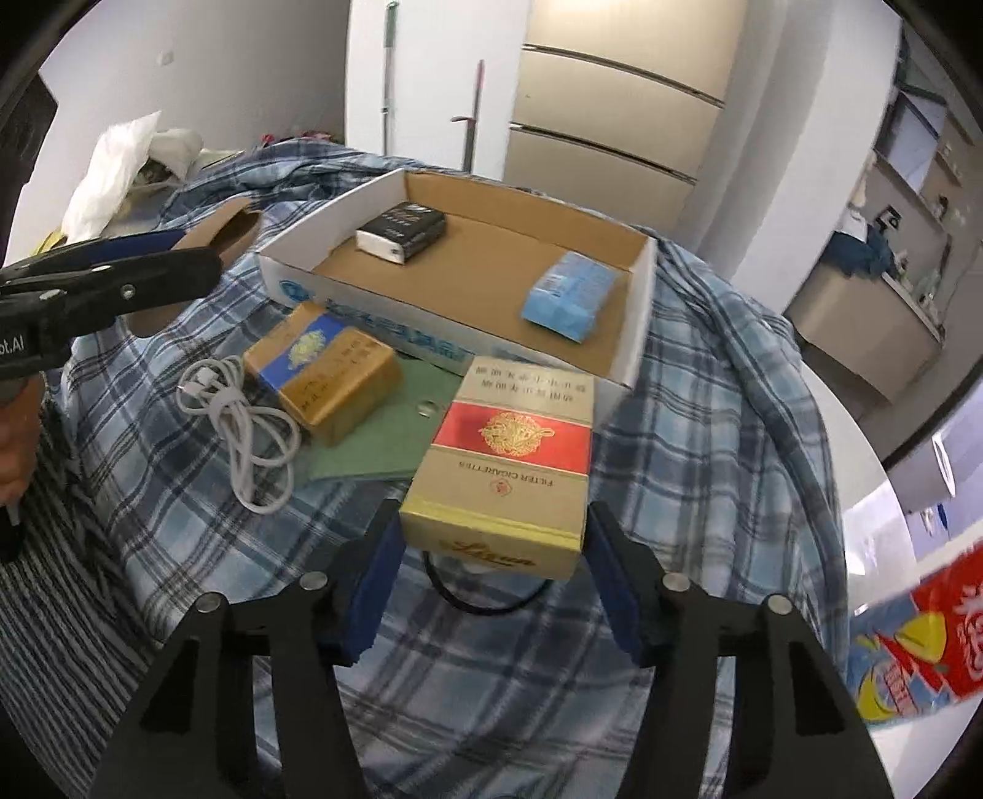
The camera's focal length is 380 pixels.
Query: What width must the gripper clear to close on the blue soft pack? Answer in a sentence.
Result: Edge to edge, the blue soft pack spans 4.4 centimetres.
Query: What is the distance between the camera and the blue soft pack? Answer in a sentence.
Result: From where the picture was taken, the blue soft pack is about 22.2 centimetres away.
